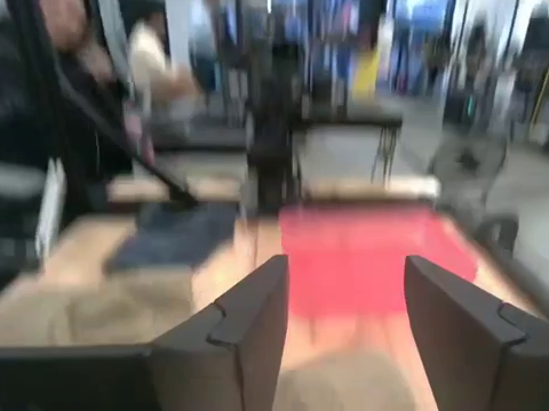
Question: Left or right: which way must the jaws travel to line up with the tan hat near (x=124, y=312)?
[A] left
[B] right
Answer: [A] left

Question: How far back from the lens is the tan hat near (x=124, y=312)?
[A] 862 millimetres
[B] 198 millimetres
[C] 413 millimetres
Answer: [C] 413 millimetres

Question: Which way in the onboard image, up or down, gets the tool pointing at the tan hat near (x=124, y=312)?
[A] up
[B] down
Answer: [B] down

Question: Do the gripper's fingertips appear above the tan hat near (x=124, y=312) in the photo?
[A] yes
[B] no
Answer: [A] yes

